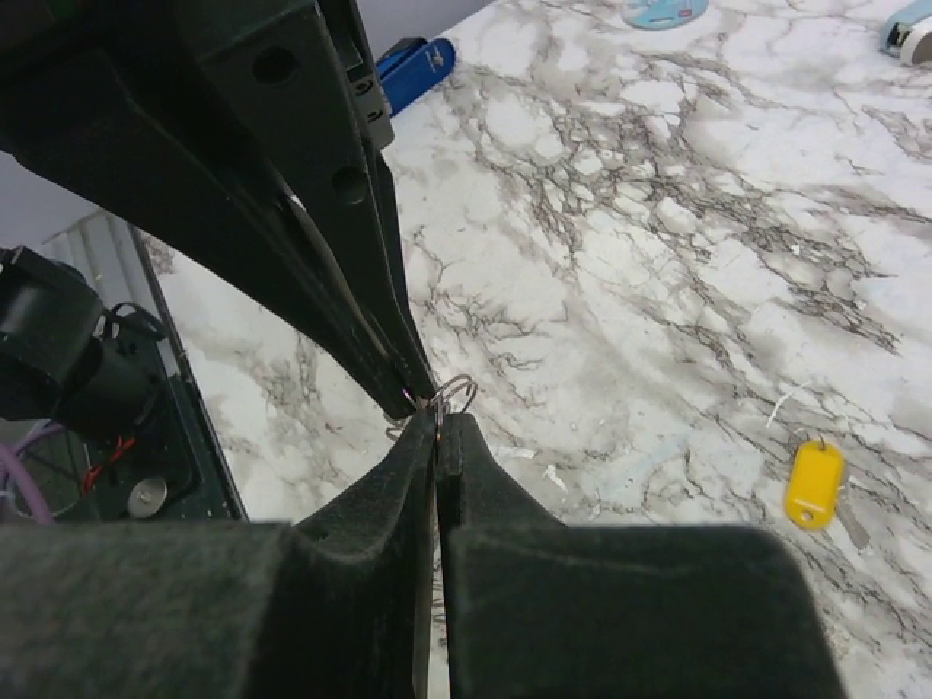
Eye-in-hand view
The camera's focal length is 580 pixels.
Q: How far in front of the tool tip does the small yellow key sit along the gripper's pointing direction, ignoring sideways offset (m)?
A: 0.062 m
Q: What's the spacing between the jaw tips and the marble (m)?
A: 0.323 m
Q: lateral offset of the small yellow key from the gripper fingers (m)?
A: right: 0.194 m
